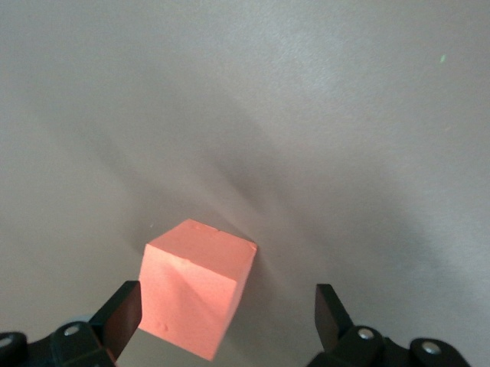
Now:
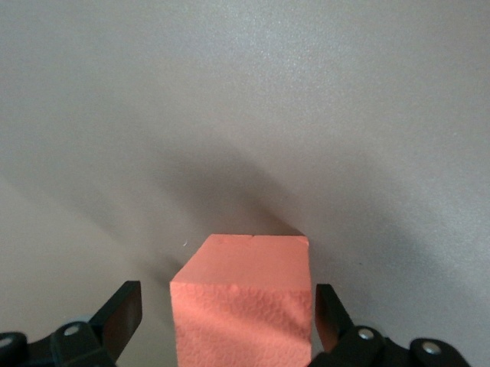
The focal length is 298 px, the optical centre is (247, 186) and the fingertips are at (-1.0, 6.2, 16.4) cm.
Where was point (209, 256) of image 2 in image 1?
[180, 235]
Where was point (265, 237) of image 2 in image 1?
[226, 234]
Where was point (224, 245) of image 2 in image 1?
[194, 230]
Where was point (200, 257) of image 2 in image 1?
[173, 233]
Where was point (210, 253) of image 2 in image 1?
[182, 233]
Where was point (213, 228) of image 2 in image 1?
[190, 215]
